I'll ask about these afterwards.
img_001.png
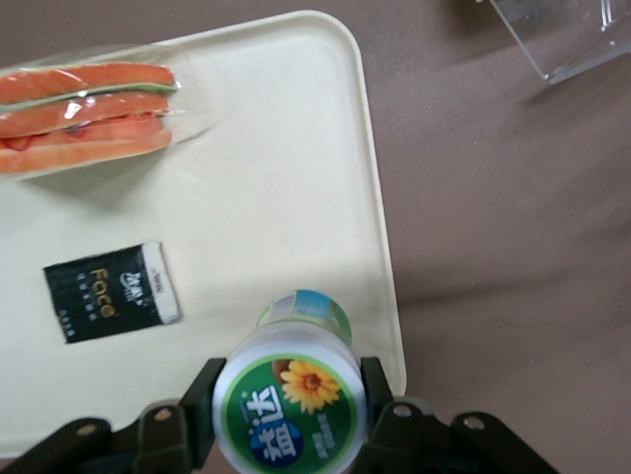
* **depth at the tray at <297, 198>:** 25.4 cm.
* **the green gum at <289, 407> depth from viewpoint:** 12.9 cm.
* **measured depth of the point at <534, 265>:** 24.3 cm.
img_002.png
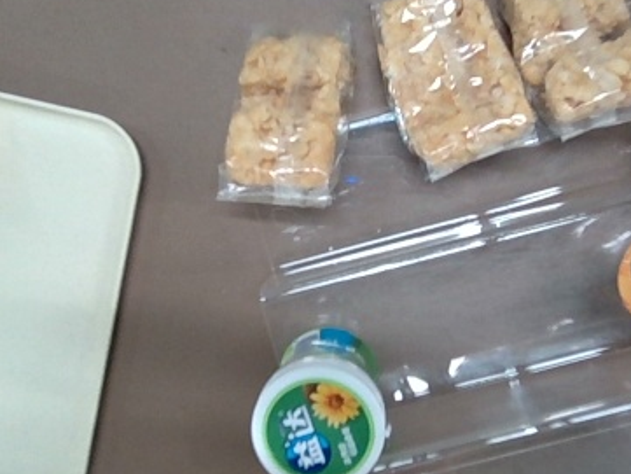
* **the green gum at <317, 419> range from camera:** 26.8 cm.
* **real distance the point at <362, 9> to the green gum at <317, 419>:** 26.5 cm.
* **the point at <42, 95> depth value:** 44.2 cm.
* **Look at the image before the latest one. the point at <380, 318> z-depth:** 25.5 cm.
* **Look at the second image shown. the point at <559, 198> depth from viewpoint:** 41.7 cm.
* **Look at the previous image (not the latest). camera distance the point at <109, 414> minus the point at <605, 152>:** 5.9 cm.
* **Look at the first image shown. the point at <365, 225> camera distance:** 25.0 cm.
